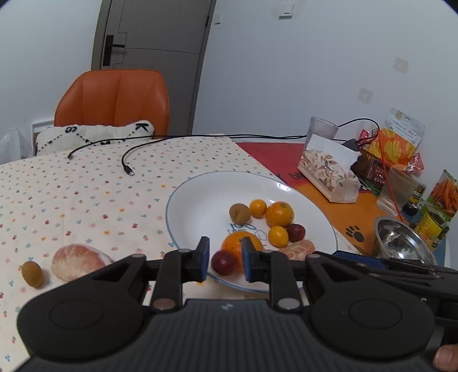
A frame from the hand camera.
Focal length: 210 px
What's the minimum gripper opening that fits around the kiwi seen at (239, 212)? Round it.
0.03 m

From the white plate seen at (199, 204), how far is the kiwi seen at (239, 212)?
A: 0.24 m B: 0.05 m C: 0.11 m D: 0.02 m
B: 0.05 m

